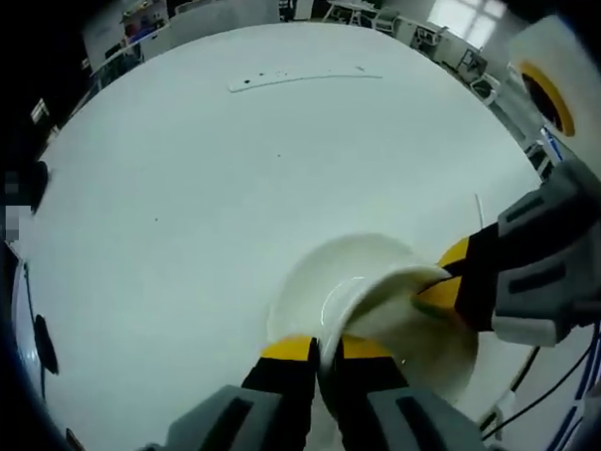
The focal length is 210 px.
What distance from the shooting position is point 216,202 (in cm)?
19.3

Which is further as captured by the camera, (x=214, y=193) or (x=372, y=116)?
(x=372, y=116)

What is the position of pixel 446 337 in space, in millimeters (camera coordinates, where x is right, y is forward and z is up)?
(90, 93, -69)

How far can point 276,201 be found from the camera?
0.642 ft

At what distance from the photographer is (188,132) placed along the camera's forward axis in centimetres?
23.6

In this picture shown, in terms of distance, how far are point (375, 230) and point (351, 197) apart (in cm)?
4.1

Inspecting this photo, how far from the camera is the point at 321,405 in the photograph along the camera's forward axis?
0.123 meters

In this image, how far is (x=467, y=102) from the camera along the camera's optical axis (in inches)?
14.46

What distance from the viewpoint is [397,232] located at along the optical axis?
0.189 meters

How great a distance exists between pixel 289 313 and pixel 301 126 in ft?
0.691

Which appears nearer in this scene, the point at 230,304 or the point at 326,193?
the point at 230,304

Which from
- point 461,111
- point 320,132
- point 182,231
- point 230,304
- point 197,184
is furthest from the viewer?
point 461,111

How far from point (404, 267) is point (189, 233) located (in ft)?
0.589

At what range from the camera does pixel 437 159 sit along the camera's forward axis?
0.240m

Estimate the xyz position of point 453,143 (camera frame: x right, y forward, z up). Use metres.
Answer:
(0.250, 0.263, 0.145)

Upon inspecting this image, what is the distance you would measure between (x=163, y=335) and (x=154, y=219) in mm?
116

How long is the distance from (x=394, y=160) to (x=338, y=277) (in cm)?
16.2

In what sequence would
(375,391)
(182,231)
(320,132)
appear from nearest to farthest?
(375,391) < (182,231) < (320,132)

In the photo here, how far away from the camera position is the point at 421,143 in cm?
24.9

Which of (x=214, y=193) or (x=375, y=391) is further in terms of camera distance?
(x=214, y=193)

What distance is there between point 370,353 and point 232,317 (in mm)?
117

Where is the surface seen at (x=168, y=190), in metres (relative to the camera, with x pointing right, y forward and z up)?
(-0.147, 0.198, 0.041)

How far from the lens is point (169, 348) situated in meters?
0.135
